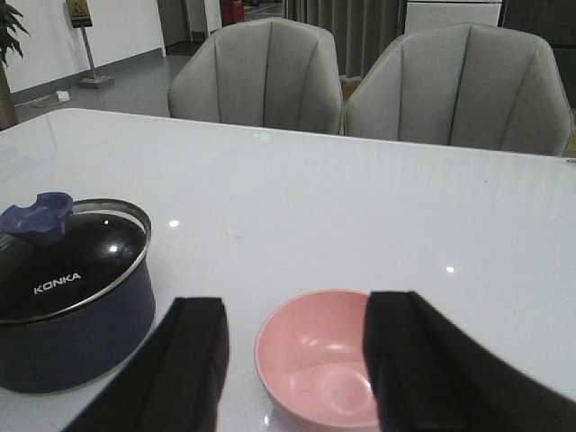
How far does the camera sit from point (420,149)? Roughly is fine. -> 82 centimeters
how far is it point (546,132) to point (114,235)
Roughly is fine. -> 87 centimeters
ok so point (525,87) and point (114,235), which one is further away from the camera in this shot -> Point (525,87)
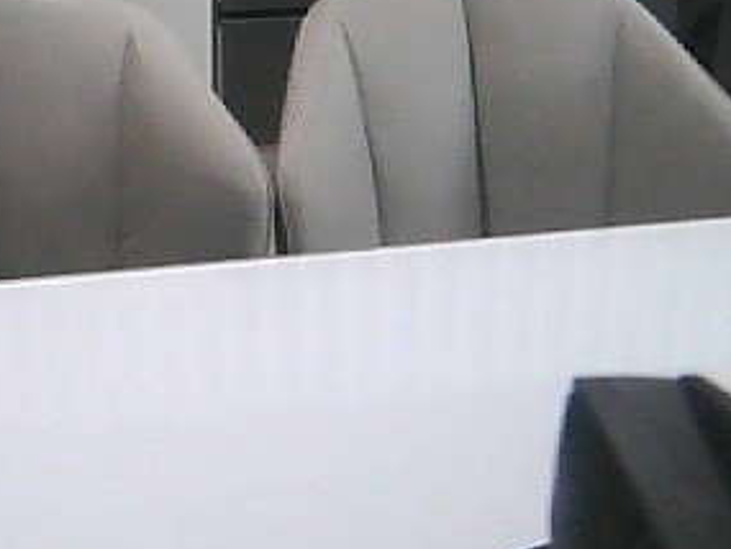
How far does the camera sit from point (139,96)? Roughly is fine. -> 115 centimeters
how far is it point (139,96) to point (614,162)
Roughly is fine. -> 48 centimeters
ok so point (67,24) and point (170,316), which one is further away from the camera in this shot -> Point (67,24)
